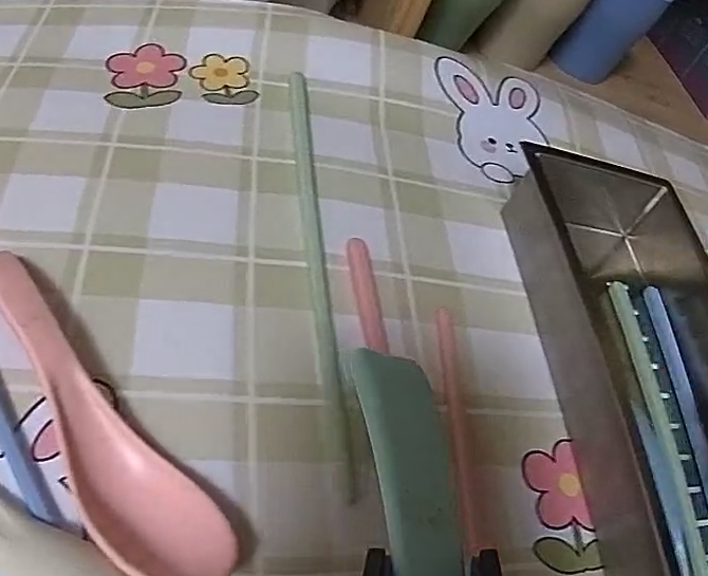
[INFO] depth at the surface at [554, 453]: 24 cm.
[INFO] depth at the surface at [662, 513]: 19 cm.
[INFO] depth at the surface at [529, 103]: 39 cm.
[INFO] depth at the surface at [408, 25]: 38 cm.
